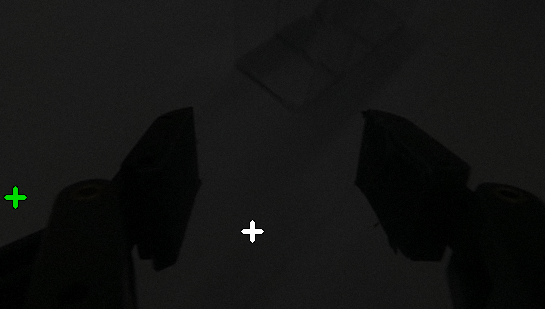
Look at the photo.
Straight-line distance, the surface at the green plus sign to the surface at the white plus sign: 0.122 m.
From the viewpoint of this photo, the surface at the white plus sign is 0.165 m away.
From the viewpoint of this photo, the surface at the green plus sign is 0.162 m away.
